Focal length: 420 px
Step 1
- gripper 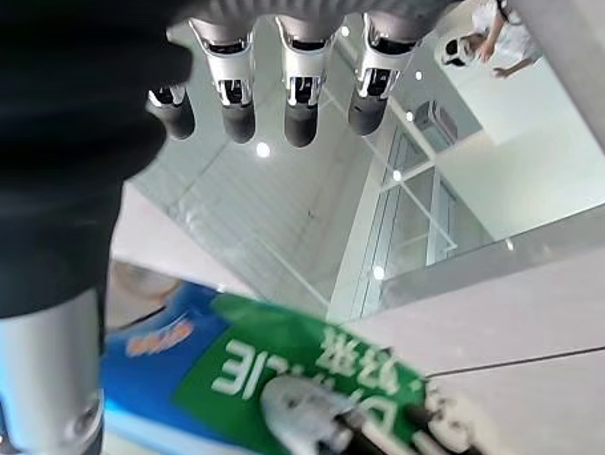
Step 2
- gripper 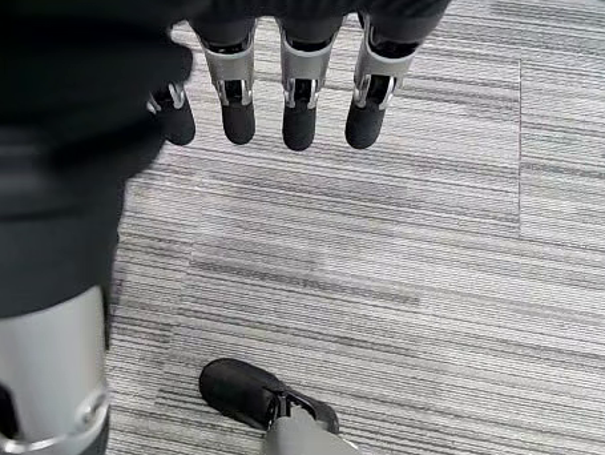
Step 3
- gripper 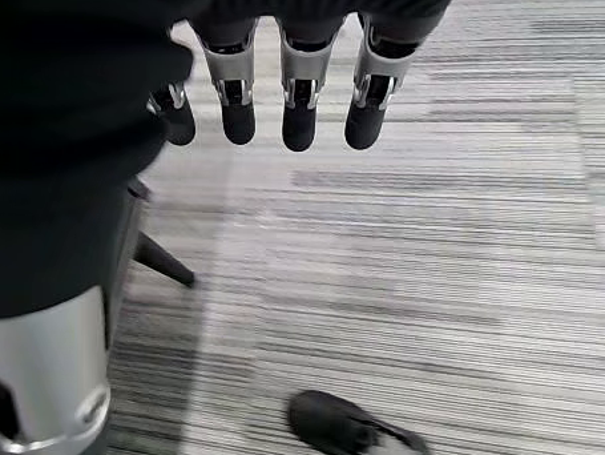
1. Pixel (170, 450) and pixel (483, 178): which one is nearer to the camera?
pixel (170, 450)
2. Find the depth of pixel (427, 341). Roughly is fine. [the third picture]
~22 inches
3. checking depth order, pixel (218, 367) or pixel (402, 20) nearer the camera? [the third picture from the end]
pixel (402, 20)
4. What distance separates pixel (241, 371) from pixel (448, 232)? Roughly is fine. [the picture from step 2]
~13 inches
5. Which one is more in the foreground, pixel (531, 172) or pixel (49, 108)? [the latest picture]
pixel (49, 108)
